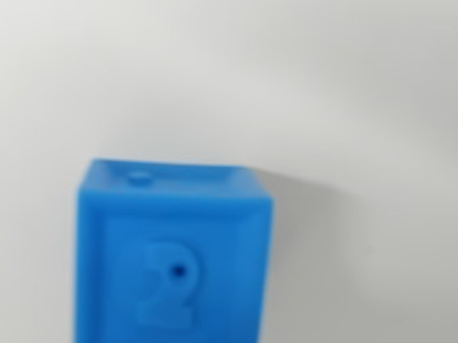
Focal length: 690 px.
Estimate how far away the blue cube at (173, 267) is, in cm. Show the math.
True size ≈ 5.3 cm
Endpoints: (77, 262), (266, 272)
Size in pixels = √((266 - 77)² + (272 - 262)²) = 189 px
Depth = focal length · true size / size in pixels = 690 · 5.3 / 189 = 19.3 cm
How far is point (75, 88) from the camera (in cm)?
23.1
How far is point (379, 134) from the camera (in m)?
0.236
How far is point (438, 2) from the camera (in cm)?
22.4
